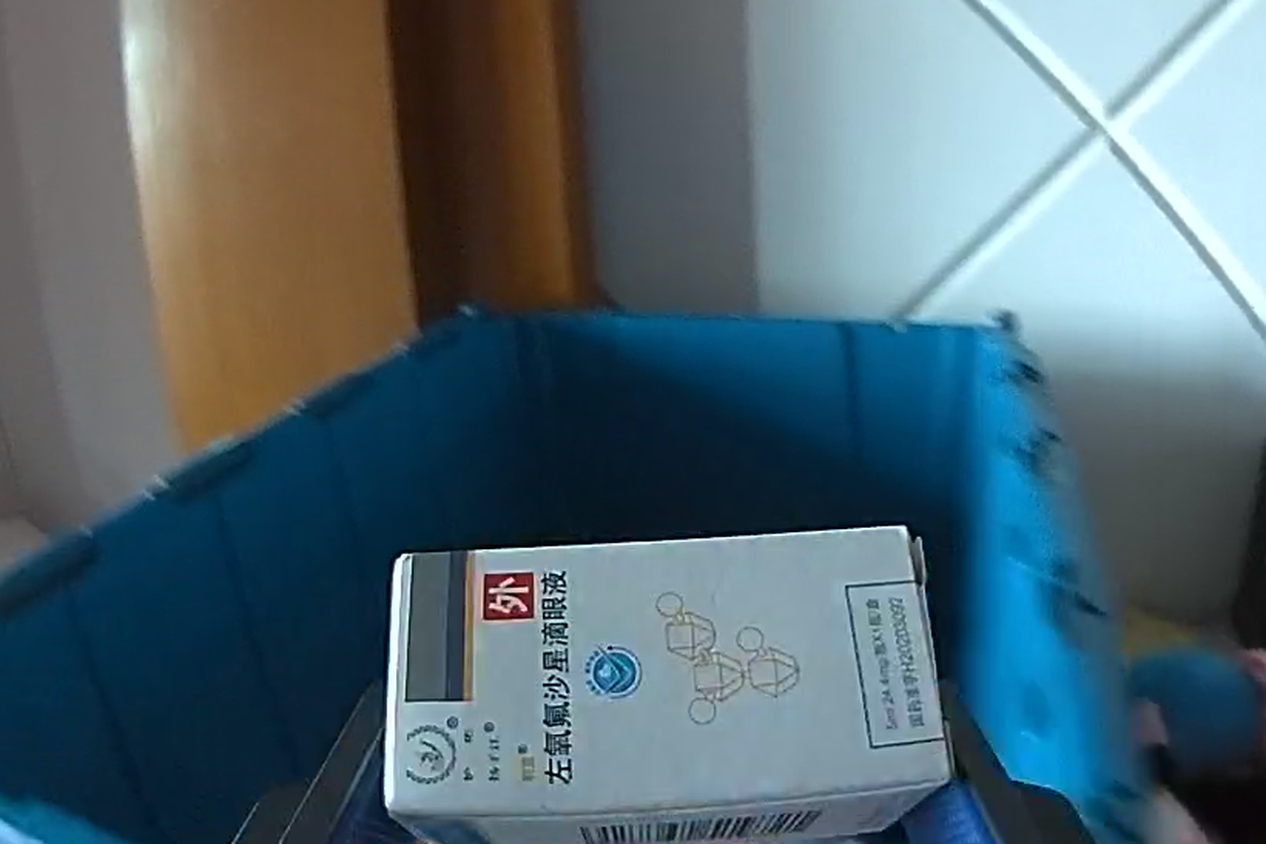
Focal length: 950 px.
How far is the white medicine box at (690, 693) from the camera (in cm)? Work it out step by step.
Real span ≈ 5.9 cm
Edge pixels: (384, 712), (936, 679)
Span in the image = √((936 - 384)² + (712 - 679)²) = 553 px
Depth = focal length × real span / span in the image = 950 × 5.9 / 553 = 10.1 cm
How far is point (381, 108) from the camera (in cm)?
68.2
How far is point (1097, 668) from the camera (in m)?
0.251
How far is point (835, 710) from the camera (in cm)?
9.5
